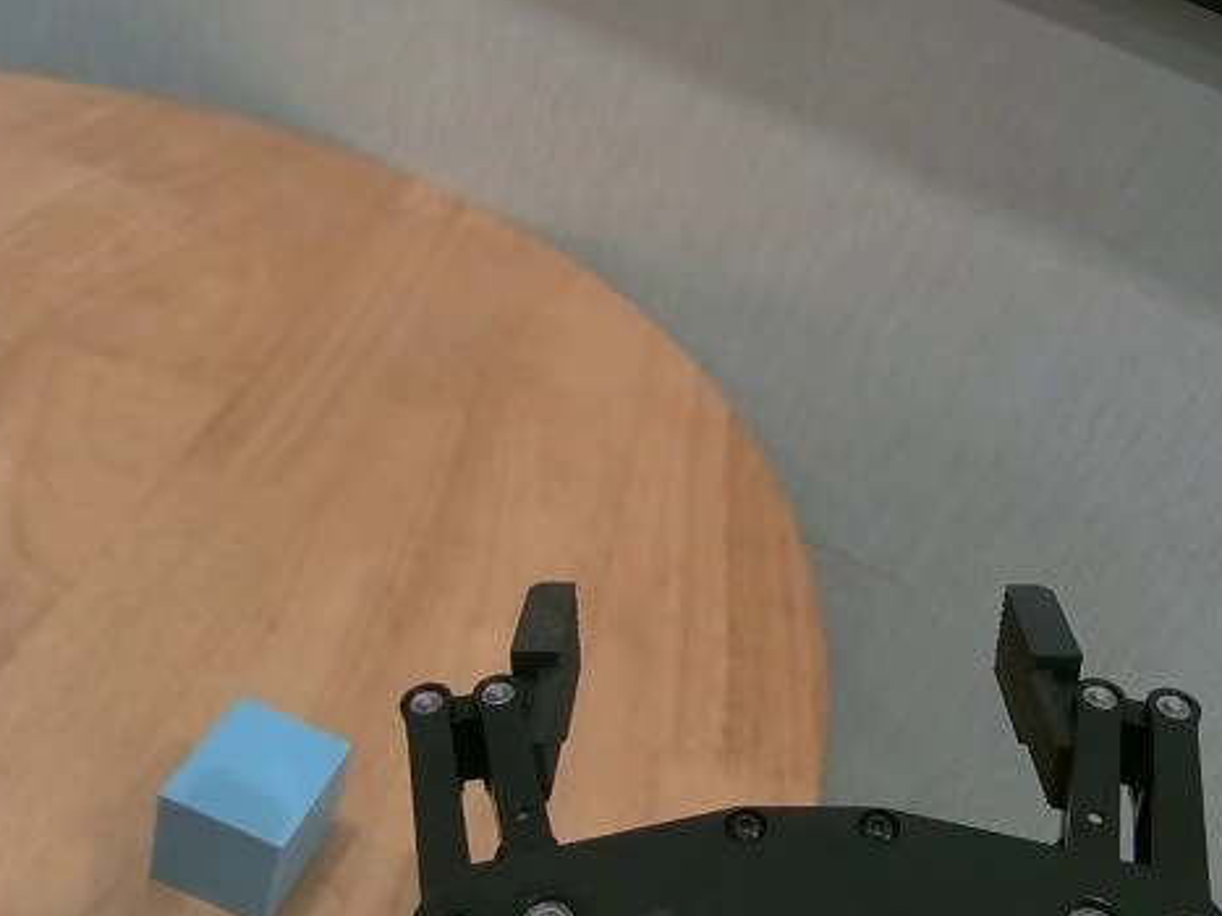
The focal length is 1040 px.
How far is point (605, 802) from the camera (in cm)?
29.0
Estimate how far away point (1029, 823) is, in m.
0.660
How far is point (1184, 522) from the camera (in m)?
0.555
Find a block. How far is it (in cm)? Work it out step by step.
Location: (247, 807)
Endpoints: (174, 775), (320, 840)
Size in pixels = sqrt((320 - 174)^2 + (840 - 775)^2) = 160 px
Physical size ≈ 3.7 cm
Depth = focal length * physical size / size in pixels = 1040 * 3.7 / 160 = 24.1 cm
